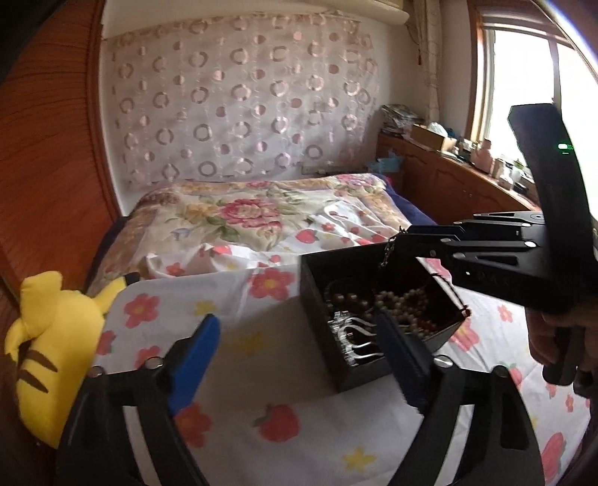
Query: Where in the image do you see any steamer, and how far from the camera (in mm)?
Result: I don't see the steamer anywhere in the frame.
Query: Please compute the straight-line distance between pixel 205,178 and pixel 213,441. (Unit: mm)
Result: ~1985 mm
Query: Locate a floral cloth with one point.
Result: 240,430
